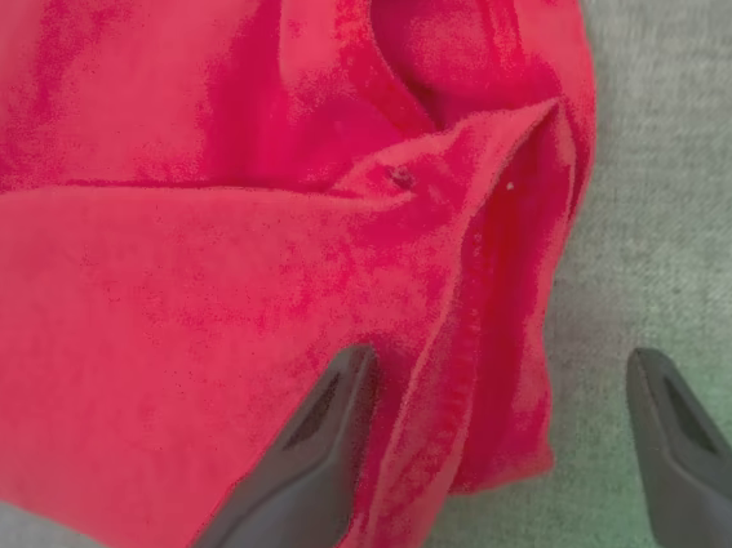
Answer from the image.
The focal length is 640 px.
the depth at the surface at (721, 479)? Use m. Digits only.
0.074
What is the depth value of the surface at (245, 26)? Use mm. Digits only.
127
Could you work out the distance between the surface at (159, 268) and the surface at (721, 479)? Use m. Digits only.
0.109
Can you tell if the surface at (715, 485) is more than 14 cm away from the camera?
No.
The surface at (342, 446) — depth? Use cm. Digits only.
8.8
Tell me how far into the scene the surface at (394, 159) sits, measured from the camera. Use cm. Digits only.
11.1
